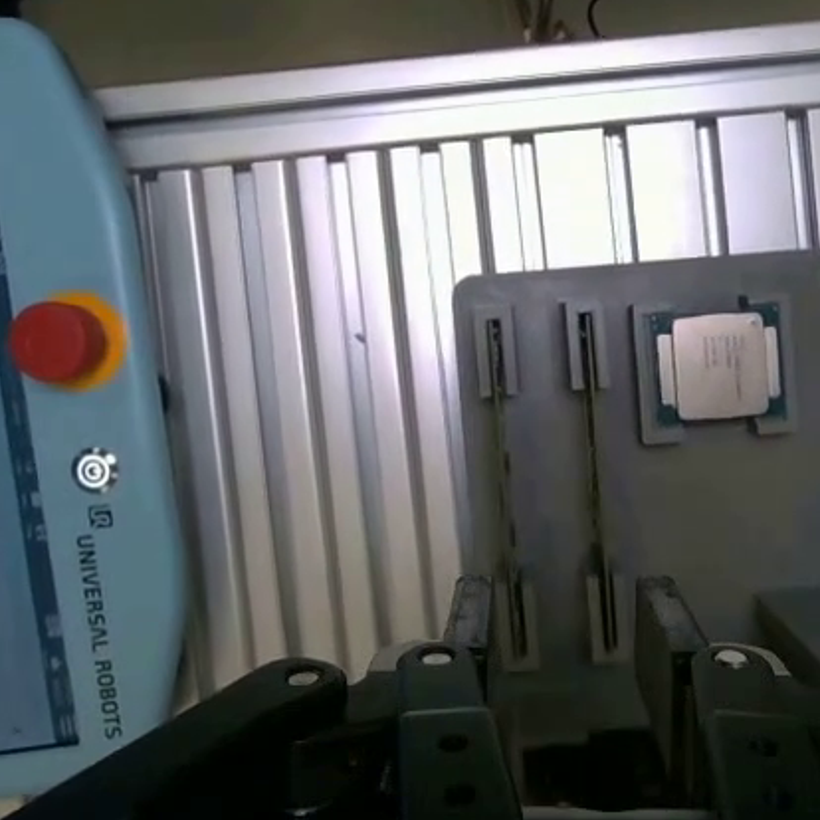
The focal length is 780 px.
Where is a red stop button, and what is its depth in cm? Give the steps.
Pixel: (56, 337)
Endpoints: (57, 302), (57, 383)
Size in the image = 383 − 302 = 81 px
Physical size ≈ 2.9 cm
Distance = focal length × physical size / size in the image = 780 × 2.9 / 81 = 27.9 cm
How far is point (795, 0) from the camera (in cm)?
114.3
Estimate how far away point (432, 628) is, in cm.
33.7
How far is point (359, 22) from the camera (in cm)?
116.3
